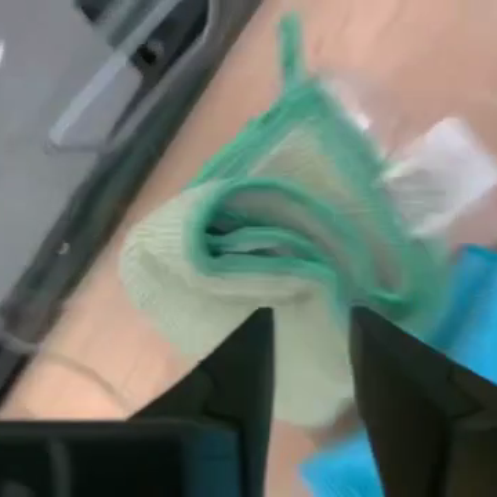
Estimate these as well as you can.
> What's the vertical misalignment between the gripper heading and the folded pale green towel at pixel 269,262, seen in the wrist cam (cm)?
1.0 cm up
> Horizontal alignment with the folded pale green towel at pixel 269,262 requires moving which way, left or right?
left
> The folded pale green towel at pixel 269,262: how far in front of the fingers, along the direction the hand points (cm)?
2.0 cm
